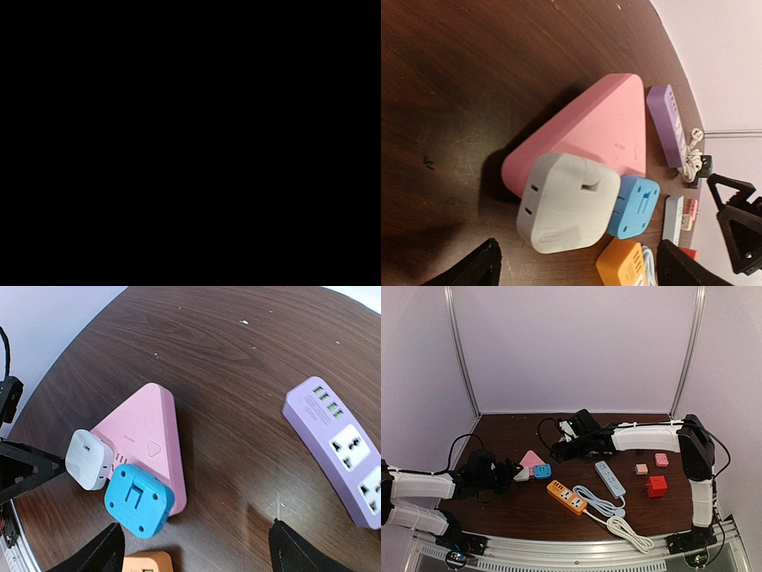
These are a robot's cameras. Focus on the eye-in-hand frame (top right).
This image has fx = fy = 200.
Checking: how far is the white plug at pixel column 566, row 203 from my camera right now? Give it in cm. 10.3 cm
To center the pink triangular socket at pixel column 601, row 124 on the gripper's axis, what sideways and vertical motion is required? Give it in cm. 1.5 cm right; 4.6 cm up
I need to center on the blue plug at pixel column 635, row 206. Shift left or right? Right
